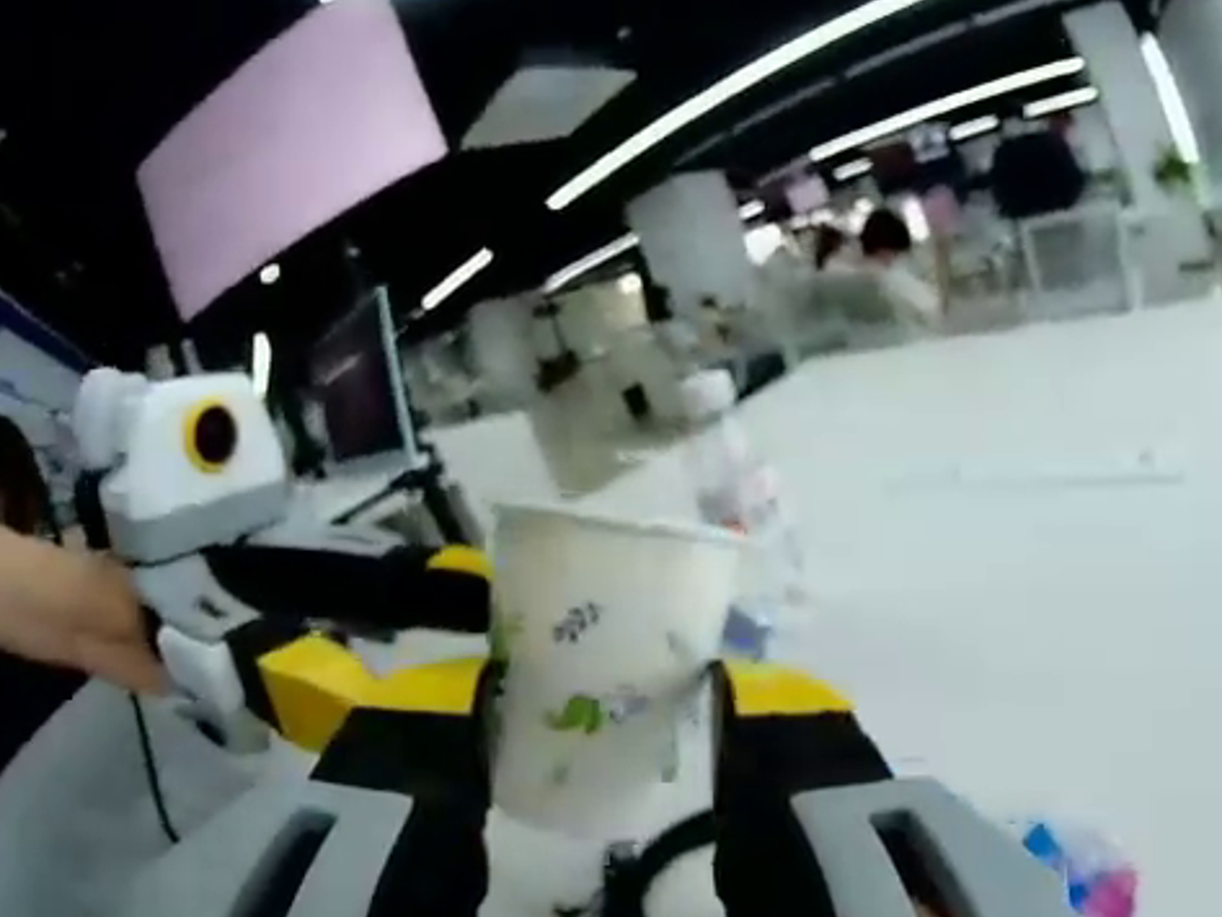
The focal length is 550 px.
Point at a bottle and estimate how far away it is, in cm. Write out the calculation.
Location: (737, 489)
Edge pixels: (707, 519), (778, 505)
Apparent span = √((778 − 707)² + (519 − 505)²) = 72 px
Real span ≈ 4.7 cm
Depth = focal length × real span / apparent span = 550 × 4.7 / 72 = 35.9 cm
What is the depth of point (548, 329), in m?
5.366
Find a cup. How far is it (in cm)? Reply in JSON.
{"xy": [611, 605], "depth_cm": 11.6}
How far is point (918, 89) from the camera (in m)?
3.752
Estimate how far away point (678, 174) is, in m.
5.021
